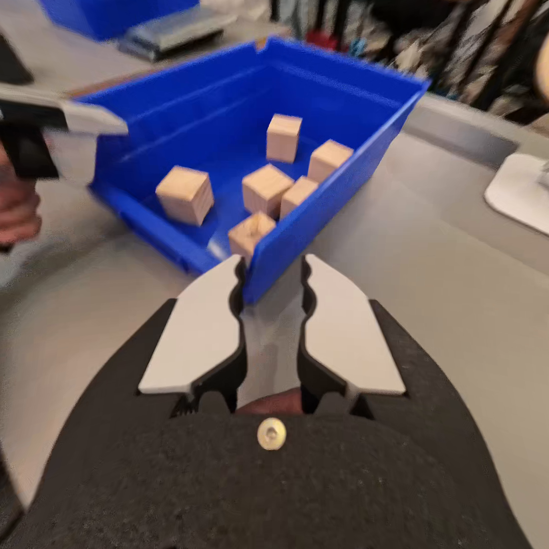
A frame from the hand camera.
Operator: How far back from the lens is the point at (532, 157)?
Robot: Maybe 35.2 centimeters.
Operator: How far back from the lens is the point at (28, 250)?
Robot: Maybe 22.9 centimeters.
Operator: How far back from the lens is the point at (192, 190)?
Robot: Maybe 22.6 centimeters.
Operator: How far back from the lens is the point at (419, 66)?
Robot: Maybe 146.7 centimeters.
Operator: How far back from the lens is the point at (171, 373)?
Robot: Maybe 6.5 centimeters.
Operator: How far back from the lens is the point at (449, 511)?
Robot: Maybe 4.0 centimeters.
